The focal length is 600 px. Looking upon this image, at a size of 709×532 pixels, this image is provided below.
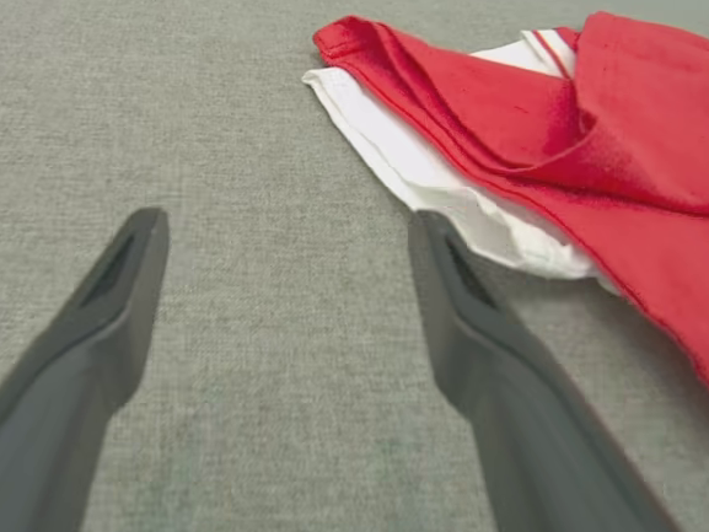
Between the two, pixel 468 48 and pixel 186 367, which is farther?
pixel 468 48

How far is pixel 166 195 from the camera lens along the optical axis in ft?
0.612

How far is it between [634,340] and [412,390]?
0.234 feet

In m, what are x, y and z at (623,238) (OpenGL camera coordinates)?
(0.081, 0.009, -0.192)

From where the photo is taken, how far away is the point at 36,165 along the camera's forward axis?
183mm

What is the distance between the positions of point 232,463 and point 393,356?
0.169ft

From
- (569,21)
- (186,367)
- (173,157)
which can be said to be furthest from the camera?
(569,21)

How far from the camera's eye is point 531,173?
0.675 feet

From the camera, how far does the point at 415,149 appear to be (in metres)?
0.219

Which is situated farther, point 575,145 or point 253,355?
point 575,145

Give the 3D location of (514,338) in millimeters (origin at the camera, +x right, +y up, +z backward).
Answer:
(21, -9, -83)

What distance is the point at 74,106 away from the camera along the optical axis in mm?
205

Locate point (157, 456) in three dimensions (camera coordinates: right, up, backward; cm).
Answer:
(-4.5, -4.4, -13.9)

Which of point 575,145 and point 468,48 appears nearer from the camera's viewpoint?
point 575,145

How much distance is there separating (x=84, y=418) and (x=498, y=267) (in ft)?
0.483

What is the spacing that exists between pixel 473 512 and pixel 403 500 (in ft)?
0.053

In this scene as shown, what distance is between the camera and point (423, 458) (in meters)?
0.154

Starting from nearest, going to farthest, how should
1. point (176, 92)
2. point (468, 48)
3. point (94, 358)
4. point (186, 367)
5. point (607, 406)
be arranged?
point (94, 358) < point (186, 367) < point (607, 406) < point (176, 92) < point (468, 48)

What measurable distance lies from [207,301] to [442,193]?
0.088 meters

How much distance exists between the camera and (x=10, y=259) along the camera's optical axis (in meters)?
0.160

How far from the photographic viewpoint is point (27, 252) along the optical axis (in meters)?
0.162

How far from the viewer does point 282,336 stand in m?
0.164

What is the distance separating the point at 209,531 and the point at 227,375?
0.120 feet
